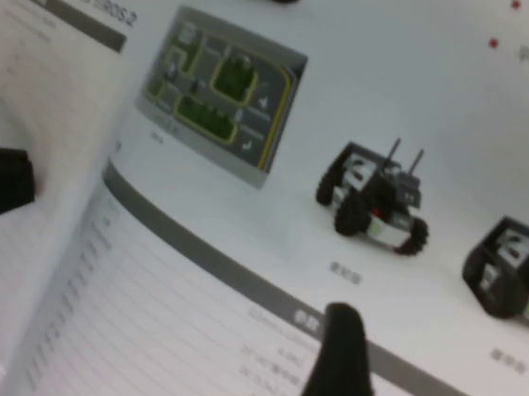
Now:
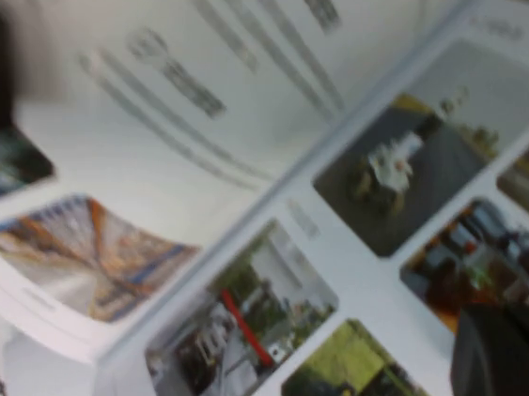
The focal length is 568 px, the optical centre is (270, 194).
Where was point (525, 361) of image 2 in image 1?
on the gripper
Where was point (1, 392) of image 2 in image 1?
out of view
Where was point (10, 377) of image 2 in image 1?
out of view
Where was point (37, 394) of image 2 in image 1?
out of view
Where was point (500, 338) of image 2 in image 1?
on the gripper
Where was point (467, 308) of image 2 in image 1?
on the gripper
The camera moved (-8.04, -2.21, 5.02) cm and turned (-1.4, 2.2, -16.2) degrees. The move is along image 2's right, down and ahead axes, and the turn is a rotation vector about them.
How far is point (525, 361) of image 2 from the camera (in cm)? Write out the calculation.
Match in image 1: it moves with the camera, so can't triangulate
Depth by eye ≈ 9.0 cm
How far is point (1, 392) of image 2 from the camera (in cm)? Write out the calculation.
Match in image 1: out of view, so can't triangulate
Depth by eye ≈ 24.4 cm
